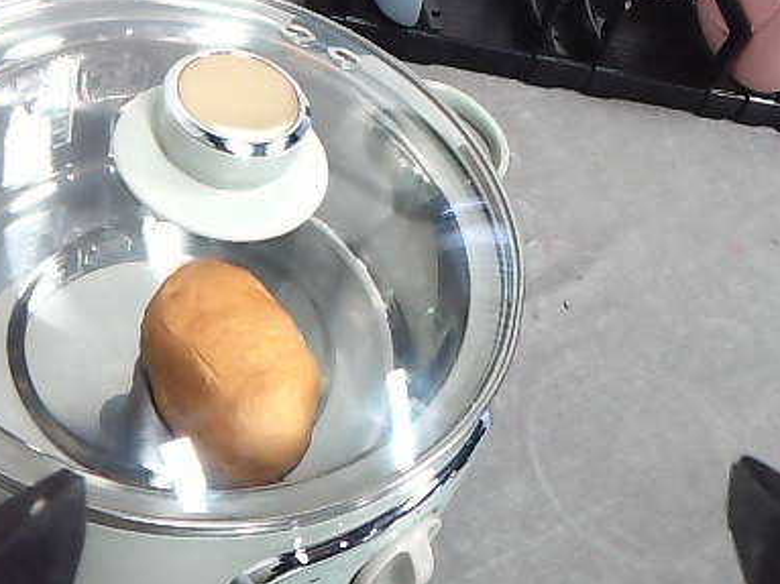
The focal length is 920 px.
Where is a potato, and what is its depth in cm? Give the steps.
Pixel: (229, 363)
Edges: (162, 287), (299, 459)
Span in pixels = √((299 − 162)² + (459 − 287)²) = 220 px
True span ≈ 8.3 cm
Distance from the camera = focal length × true span / span in pixels = 920 × 8.3 / 220 = 34.7 cm
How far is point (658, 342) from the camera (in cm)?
56.2
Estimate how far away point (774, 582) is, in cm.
11.0
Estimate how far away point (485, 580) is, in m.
0.436
